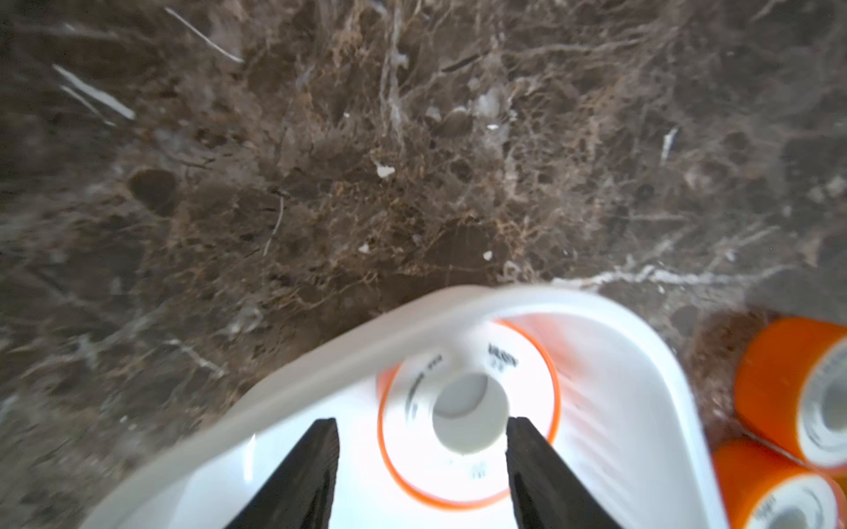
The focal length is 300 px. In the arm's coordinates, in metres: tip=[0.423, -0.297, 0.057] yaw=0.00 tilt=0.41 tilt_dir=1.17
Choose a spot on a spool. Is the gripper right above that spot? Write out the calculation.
Spool: pixel (451, 395)
Spot straight below the gripper: (414, 408)
Gap right in the picture ≈ 0.016 m
Gap up in the picture ≈ -0.001 m
Picture right, in the arm's axes = (cos(yaw), sin(yaw)) = (cos(0.00), sin(0.00)) = (1.000, 0.000)
Picture up, in the arm's axes = (-sin(yaw), cos(yaw)) = (0.000, 1.000)
Move = gap right × picture right + gap up × picture up = 0.016 × (1.000, 0.000) + (-0.001) × (0.000, 1.000) = (0.016, -0.001) m
Target = tip + move = (0.423, -0.297) + (0.016, -0.001) = (0.439, -0.298) m
Length of the move = √(0.016² + (-0.001)²) = 0.016 m
Lined up (within 0.02 m)? 0.016 < 0.02, so yes
